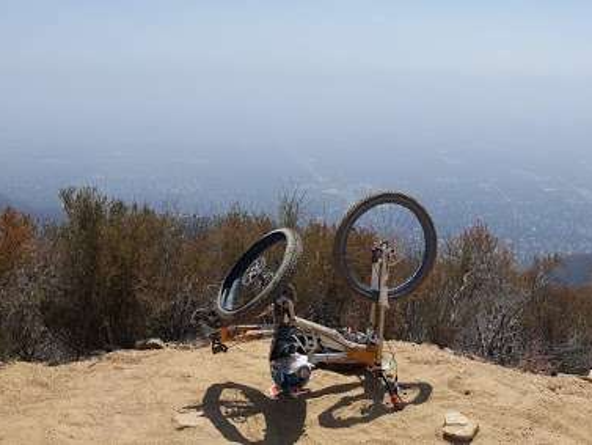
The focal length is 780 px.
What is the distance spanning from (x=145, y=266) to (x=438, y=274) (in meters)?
4.25

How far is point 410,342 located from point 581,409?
2.83 metres

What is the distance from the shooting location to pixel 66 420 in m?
6.33

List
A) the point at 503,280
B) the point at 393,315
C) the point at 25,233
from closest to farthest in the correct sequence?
the point at 25,233, the point at 393,315, the point at 503,280

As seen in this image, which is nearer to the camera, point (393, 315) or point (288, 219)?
point (393, 315)

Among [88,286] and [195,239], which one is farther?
[195,239]

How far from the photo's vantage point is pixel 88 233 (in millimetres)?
9740

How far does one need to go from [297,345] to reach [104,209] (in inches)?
180

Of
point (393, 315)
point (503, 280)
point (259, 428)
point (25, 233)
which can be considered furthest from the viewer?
point (503, 280)

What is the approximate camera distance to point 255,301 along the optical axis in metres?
6.89

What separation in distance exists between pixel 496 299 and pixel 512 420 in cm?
532

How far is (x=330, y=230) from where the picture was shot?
12.2 metres

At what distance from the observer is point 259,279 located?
851 cm

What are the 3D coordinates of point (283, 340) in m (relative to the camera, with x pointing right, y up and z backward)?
(-0.10, -0.99, -6.61)

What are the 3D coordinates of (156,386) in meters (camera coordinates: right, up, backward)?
(-1.24, -1.45, -7.01)

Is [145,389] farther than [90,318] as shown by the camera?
No

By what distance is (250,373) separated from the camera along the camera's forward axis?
24.4 ft

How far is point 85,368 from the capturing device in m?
7.84

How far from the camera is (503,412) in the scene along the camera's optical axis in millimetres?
6337

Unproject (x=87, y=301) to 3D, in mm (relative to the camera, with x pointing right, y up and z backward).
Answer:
(-2553, -963, -9693)

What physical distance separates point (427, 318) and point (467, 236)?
7.96 ft

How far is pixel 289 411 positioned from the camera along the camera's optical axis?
21.2 feet

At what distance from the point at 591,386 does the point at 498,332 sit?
10.7 feet
